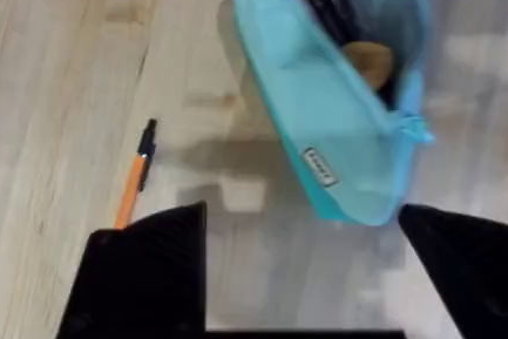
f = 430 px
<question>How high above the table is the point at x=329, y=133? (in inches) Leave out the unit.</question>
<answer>2.5</answer>
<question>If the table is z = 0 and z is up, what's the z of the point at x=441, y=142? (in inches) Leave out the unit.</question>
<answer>0.0</answer>
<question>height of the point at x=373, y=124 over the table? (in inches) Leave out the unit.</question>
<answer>3.4</answer>
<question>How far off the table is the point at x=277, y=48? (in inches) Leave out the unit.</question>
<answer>2.6</answer>
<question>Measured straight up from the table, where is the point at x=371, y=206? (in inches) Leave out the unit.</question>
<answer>2.0</answer>
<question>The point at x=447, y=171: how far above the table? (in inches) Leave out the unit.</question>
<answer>0.0</answer>
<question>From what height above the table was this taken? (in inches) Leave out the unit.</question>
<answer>14.5</answer>
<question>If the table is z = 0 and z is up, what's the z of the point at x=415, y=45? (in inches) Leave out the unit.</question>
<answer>3.4</answer>
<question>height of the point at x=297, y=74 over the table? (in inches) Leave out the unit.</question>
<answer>2.6</answer>
